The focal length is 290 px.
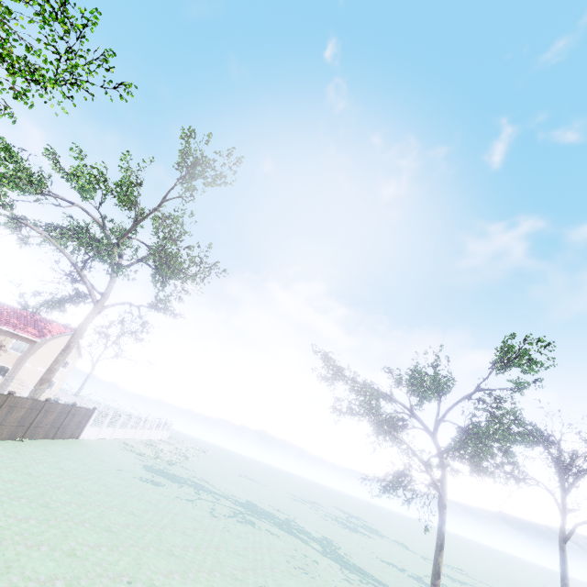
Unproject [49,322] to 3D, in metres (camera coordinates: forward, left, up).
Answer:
(41.41, 34.35, -4.08)

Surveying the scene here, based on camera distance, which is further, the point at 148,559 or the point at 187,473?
the point at 187,473

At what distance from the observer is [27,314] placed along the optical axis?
41469 millimetres

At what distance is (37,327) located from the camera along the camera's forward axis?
38.5 metres

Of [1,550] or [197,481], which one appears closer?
[1,550]

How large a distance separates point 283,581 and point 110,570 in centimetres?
714

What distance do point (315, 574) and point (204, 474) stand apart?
66.0ft

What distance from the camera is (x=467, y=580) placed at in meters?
26.4

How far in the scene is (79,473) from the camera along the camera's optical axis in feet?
52.4

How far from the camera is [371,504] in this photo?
2800 inches

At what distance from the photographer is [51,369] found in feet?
101

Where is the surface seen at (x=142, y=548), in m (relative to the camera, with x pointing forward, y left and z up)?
(10.59, 5.45, -9.19)

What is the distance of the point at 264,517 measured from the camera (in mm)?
21156

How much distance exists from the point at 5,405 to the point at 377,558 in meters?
27.2

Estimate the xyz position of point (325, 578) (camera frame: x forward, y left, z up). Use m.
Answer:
(14.13, -1.52, -13.71)

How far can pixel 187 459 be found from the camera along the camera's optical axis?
36.3m

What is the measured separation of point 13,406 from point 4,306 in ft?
115

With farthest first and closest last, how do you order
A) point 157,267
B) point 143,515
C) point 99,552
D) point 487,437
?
point 157,267, point 487,437, point 143,515, point 99,552

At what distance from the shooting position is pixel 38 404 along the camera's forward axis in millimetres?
18625

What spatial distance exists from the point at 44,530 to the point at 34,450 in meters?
10.5

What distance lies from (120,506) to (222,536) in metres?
5.07

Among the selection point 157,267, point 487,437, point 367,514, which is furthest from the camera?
point 367,514

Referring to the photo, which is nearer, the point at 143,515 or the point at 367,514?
the point at 143,515
